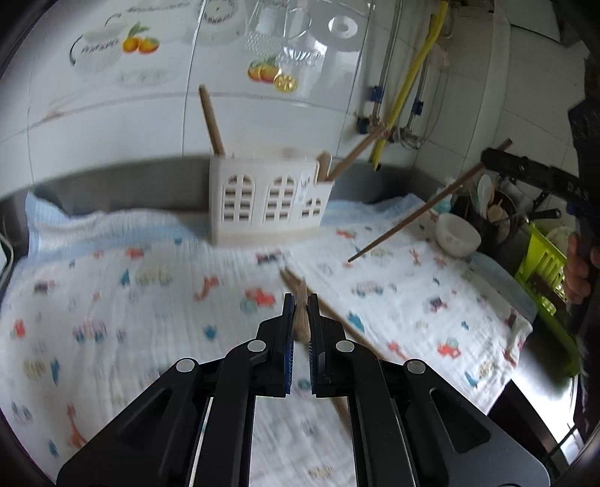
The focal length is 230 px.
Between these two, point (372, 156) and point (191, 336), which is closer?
point (191, 336)

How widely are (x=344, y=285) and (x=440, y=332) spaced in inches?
6.48

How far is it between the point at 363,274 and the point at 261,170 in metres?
0.218

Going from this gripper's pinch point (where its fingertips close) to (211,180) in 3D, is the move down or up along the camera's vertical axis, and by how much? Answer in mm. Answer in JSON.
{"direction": "up", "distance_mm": 116}

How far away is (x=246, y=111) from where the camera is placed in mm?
352

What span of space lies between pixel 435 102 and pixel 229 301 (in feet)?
2.475

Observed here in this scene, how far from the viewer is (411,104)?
0.471 metres

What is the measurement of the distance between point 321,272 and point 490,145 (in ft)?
2.002

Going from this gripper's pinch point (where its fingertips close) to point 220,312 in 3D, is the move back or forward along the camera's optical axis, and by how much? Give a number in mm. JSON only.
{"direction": "forward", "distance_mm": 115}

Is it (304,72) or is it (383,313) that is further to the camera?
(304,72)

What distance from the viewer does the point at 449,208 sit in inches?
20.98

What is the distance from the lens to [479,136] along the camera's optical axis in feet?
1.495

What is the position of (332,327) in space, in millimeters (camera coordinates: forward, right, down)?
(92, 13, 36)

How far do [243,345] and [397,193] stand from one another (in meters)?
0.684

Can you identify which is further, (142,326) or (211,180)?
(211,180)

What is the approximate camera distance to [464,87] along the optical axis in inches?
16.74

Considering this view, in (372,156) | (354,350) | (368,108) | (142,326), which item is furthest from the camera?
(372,156)

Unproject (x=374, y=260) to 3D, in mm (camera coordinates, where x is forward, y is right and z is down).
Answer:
(390, 125, 32)

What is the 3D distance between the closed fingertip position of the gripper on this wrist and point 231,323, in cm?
14.3

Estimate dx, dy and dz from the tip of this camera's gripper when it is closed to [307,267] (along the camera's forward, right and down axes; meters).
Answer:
(0.211, 0.007, 0.002)

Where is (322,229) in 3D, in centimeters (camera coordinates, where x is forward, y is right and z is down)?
(44.1, 3.8, -2.4)

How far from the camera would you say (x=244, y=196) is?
0.303 metres

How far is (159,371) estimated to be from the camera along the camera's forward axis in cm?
16.6

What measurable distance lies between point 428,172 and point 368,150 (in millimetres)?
238

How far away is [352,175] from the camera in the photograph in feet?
1.723

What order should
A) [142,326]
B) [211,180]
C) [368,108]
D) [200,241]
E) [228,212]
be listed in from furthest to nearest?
1. [368,108]
2. [200,241]
3. [228,212]
4. [211,180]
5. [142,326]

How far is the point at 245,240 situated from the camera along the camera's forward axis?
1.142 ft
